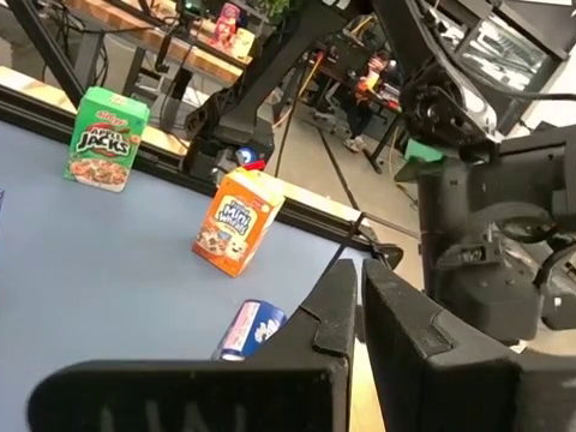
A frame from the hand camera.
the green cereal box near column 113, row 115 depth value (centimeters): 50.9
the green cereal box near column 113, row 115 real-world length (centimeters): 13.0
